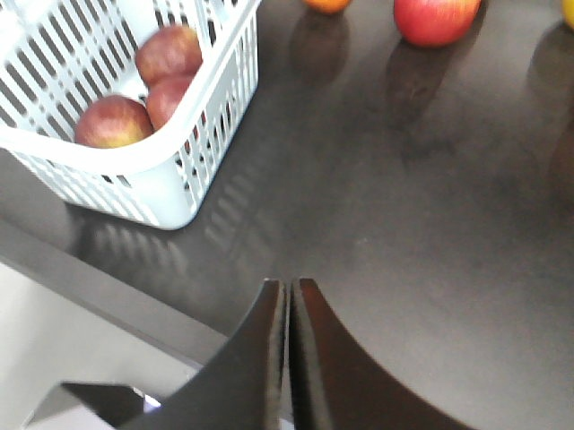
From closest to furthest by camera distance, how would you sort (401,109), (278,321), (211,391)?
(211,391) → (278,321) → (401,109)

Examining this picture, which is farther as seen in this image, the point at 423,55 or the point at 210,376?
the point at 423,55

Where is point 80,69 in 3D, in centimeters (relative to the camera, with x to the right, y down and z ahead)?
(-20.6, -13.2, 44.8)

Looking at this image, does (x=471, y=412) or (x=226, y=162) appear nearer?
(x=471, y=412)

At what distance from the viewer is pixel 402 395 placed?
0.069 m

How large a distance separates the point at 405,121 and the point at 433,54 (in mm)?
111

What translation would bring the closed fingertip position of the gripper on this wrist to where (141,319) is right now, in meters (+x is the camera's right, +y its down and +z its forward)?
(-0.104, 0.053, 0.200)

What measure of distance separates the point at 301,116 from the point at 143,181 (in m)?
0.201

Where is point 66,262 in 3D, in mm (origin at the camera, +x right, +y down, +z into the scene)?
(-169, 46, 345)

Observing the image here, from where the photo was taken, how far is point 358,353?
0.272 ft

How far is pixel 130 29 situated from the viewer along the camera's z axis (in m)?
0.498

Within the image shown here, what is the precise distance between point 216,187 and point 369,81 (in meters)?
0.210

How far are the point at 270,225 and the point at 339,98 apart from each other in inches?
6.79

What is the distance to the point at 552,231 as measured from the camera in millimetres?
381

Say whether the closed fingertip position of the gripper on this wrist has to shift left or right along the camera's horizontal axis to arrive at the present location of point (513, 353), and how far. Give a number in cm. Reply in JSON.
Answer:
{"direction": "right", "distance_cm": 16.2}

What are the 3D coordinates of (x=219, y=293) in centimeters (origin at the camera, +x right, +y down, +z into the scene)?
(-5.7, 7.5, 36.8)

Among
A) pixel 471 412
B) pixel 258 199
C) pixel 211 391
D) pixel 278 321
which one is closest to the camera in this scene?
pixel 211 391

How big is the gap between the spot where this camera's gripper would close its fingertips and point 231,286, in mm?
258

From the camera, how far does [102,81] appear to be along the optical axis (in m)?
0.507

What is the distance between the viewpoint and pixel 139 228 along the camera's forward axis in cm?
40.5

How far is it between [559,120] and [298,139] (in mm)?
260

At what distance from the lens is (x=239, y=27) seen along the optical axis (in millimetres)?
372

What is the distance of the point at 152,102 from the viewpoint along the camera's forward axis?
0.421 metres

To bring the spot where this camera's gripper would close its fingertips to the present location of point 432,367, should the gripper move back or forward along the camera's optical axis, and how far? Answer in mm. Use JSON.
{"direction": "forward", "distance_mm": 205}

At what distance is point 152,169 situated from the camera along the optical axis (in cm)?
31.9

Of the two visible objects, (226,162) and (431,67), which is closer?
(226,162)

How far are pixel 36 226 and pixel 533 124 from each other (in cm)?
48.3
